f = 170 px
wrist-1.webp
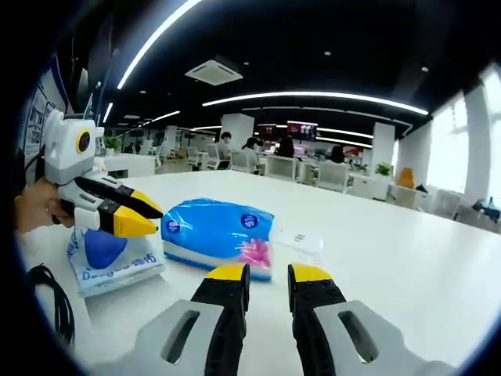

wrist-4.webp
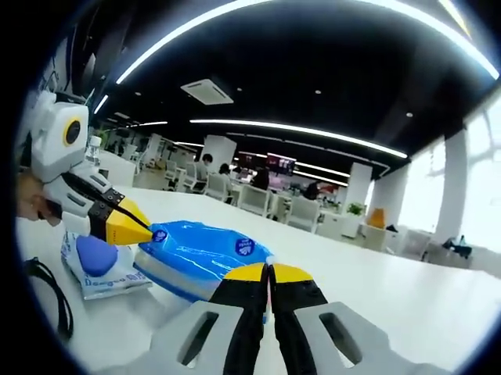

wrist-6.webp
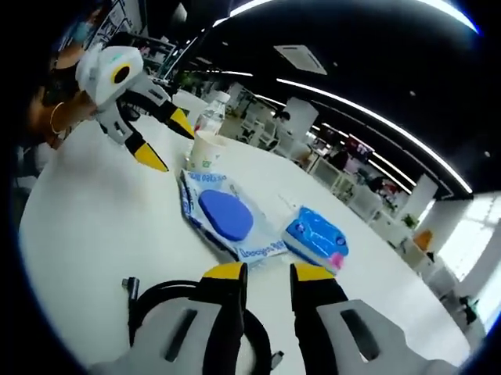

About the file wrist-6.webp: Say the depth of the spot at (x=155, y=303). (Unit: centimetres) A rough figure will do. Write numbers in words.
nine centimetres

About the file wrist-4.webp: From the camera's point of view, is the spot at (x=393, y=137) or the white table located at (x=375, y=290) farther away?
the spot at (x=393, y=137)

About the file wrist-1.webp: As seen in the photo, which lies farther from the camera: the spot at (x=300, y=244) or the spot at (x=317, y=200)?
the spot at (x=317, y=200)

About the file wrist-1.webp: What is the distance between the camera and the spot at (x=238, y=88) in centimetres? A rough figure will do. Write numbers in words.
three hundred sixty-nine centimetres

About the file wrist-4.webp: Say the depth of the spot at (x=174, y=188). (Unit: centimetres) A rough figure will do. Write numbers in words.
three hundred sixty-nine centimetres

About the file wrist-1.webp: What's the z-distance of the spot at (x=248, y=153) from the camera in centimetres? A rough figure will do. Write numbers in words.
two hundred ninety-six centimetres

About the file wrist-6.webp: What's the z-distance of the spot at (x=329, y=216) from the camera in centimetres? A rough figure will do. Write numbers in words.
fifty-seven centimetres

